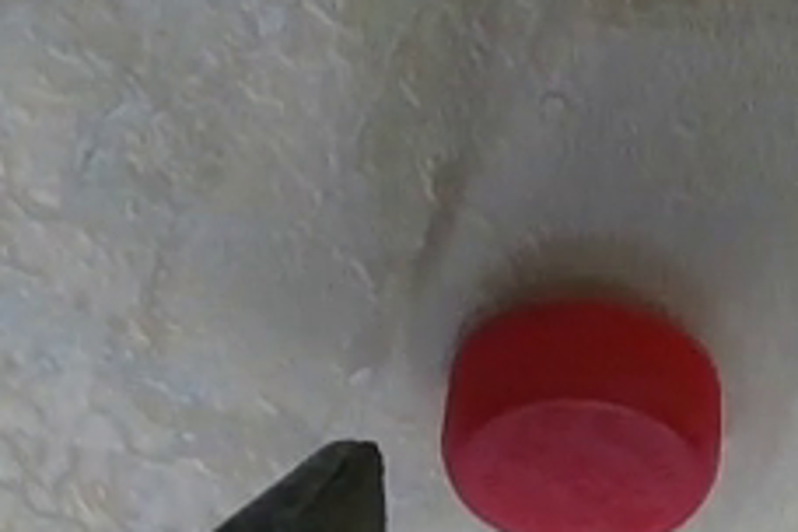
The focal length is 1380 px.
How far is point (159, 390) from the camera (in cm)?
16.8
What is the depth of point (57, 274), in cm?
15.5
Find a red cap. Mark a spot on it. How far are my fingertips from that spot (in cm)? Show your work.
Where the fingertips would meet: pixel (588, 456), depth: about 14.9 cm
Red cap: pixel (586, 400), depth: about 14.6 cm
Forward = object depth - fingertip depth = 14.6 - 14.9 = -0.3 cm
Right of the fingertips: about 0.0 cm
Down from the fingertips: about -0.6 cm
Distance = sqrt(forward^2 + right^2 + down^2) = sqrt((-0.3)^2 + 0.0^2 + (-0.6)^2) = 0.7 cm
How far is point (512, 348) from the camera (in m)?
0.15
